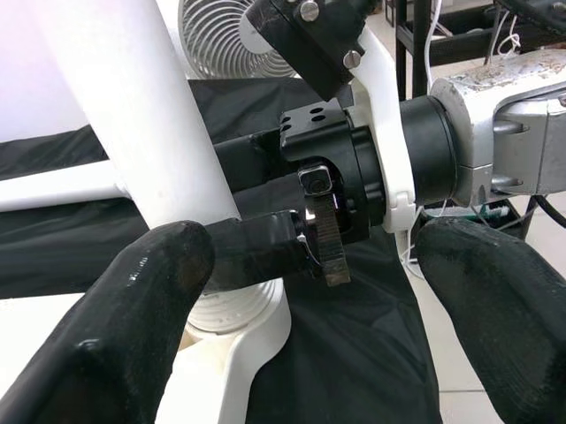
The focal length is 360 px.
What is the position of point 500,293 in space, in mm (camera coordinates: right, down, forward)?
(41, 15, 67)

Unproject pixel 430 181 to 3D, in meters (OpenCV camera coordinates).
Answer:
(0.054, -0.012, 0.134)

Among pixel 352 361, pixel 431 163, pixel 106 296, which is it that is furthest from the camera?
pixel 352 361

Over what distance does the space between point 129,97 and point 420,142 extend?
10.1 cm

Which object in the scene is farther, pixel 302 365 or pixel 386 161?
pixel 302 365

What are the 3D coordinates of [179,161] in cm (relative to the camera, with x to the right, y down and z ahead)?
(-3.8, -1.9, 12.8)

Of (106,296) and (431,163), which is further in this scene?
(431,163)

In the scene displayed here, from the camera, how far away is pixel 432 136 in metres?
0.13

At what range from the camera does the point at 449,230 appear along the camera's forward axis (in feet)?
0.29

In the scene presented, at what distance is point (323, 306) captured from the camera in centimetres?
23.0

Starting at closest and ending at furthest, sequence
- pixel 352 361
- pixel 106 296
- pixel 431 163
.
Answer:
pixel 106 296 < pixel 431 163 < pixel 352 361

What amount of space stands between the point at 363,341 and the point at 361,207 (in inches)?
4.31

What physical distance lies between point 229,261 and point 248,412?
0.11 meters

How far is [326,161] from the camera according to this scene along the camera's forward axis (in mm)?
124

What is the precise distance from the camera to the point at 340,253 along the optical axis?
0.392 ft

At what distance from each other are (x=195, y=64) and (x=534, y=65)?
1.638 ft

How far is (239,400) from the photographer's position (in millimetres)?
170

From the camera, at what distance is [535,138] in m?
0.12

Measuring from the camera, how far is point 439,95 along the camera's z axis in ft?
0.44

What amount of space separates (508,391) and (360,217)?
74mm

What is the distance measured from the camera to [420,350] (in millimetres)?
195

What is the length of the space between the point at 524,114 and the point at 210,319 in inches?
5.99

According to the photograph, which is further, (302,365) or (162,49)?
(302,365)
